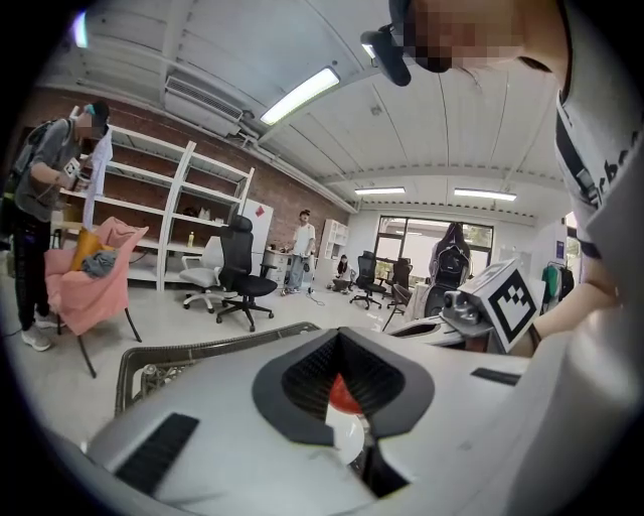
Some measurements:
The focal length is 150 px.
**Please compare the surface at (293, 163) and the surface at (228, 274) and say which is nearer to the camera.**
The surface at (228, 274) is closest.

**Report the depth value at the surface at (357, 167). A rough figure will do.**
It's about 9 feet away.

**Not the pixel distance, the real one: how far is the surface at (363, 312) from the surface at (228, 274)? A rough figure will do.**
It comes to 7 feet.

